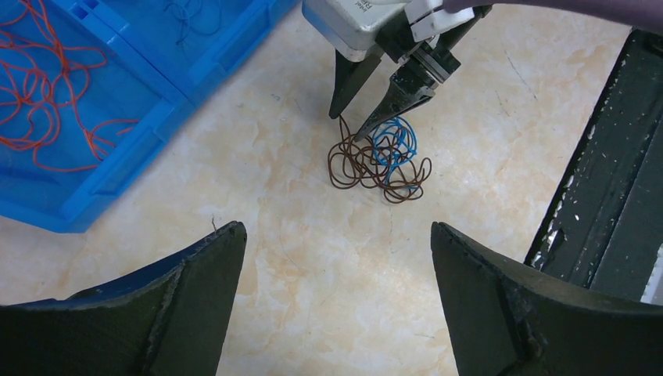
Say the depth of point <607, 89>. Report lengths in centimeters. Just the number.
38.1

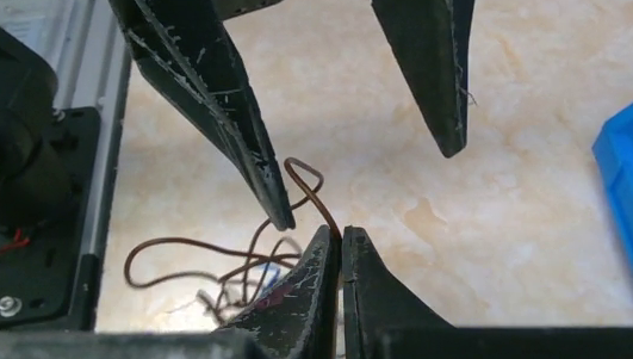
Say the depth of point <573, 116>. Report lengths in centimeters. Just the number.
44.6

